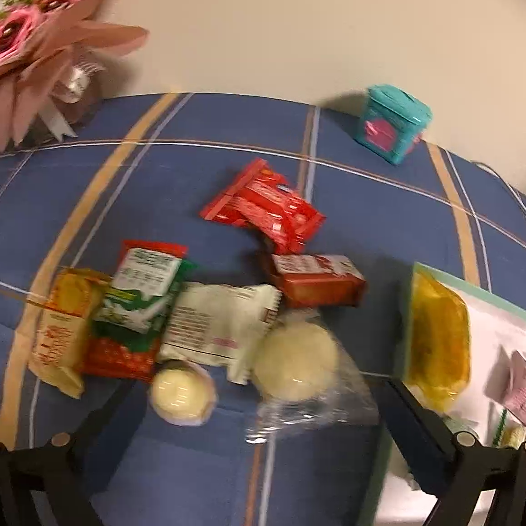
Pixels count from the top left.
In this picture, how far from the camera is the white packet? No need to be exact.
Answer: 0.17m.
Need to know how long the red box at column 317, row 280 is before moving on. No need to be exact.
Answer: 0.07m.
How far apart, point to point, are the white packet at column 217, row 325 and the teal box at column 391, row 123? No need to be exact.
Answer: 0.31m.
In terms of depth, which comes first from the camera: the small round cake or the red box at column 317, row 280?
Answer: The small round cake.
